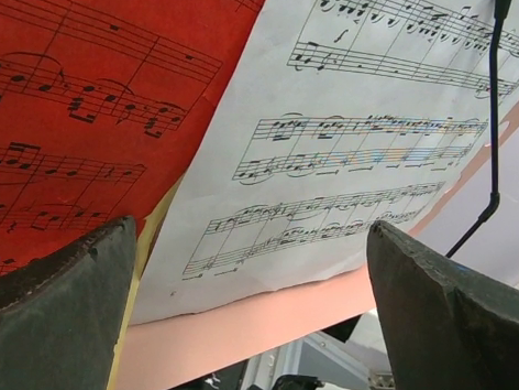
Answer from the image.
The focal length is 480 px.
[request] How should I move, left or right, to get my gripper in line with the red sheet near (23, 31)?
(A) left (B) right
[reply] A
